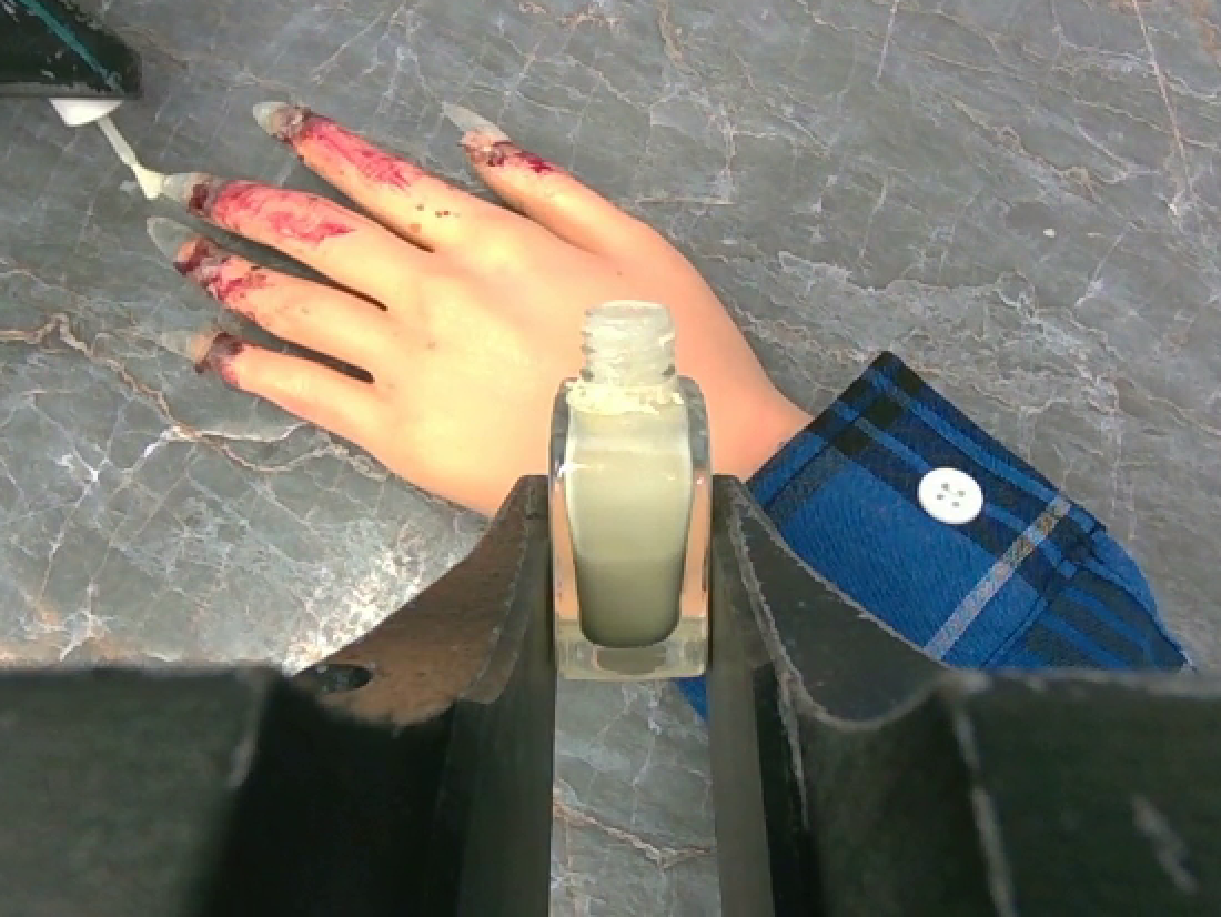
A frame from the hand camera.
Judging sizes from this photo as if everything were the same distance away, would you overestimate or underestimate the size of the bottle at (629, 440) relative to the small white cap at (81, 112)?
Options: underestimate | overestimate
overestimate

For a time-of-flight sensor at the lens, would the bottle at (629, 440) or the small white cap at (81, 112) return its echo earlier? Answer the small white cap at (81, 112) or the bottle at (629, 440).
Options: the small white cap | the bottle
the bottle

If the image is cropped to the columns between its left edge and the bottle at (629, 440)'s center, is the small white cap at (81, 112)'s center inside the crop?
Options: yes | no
yes

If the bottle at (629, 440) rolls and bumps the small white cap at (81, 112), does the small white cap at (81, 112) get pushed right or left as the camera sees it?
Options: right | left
left

